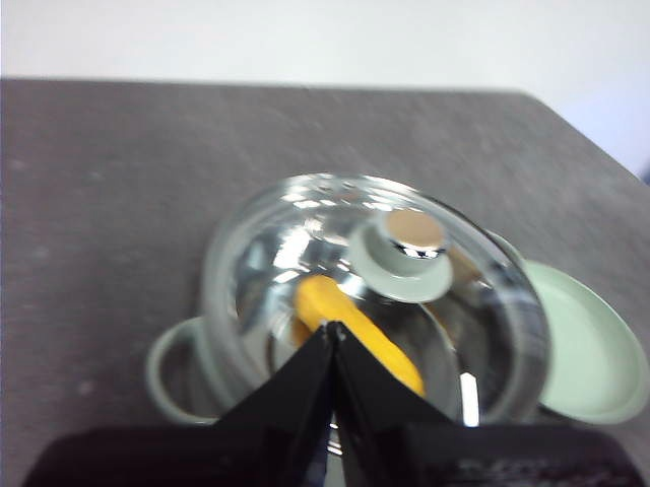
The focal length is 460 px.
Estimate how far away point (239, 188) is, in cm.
56.7
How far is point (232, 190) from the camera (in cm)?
56.0
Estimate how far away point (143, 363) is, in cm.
38.1
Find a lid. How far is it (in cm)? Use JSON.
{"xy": [441, 289], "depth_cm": 28.2}
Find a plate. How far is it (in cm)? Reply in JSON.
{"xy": [599, 374], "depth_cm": 48.4}
